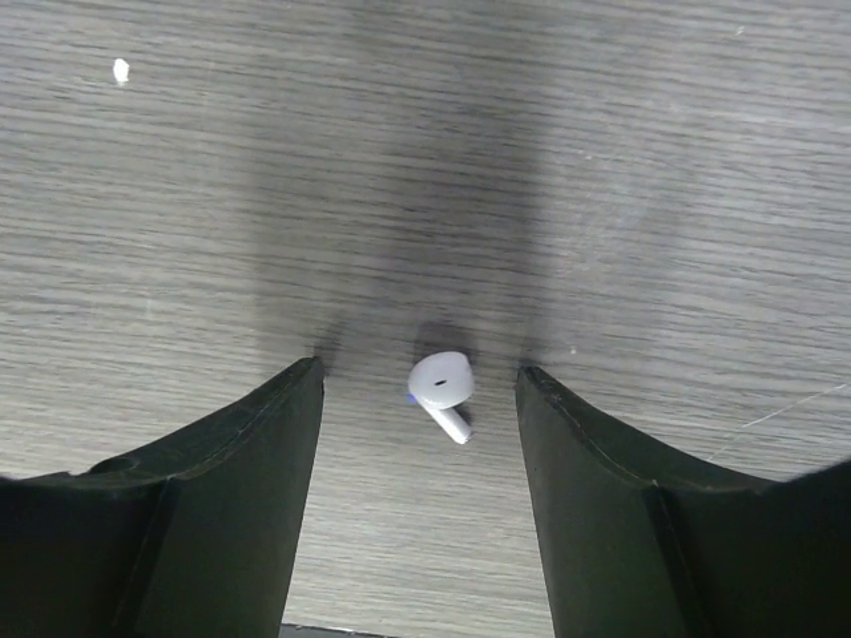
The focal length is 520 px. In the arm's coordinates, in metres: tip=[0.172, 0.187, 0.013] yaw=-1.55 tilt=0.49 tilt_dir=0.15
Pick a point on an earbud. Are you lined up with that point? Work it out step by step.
Earbud: pixel (442, 384)
Where the gripper would land: (417, 381)
Error right in the picture ≈ 0.007 m
Error up in the picture ≈ 0.001 m
Picture right, in the arm's axes = (cos(yaw), sin(yaw)) = (cos(-1.55), sin(-1.55)) = (0.021, -1.000)
Picture up, in the arm's axes = (-sin(yaw), cos(yaw)) = (1.000, 0.021)
Move = error right * picture right + error up * picture up = 0.007 * (0.021, -1.000) + 0.001 * (1.000, 0.021) = (0.001, -0.007) m
Goal = tip + move = (0.172, 0.187) + (0.001, -0.007) = (0.173, 0.180) m
Length of the move = sqrt(0.001^2 + (-0.007)^2) = 0.007 m
Lined up (within 0.02 m)? 0.007 < 0.02, so yes
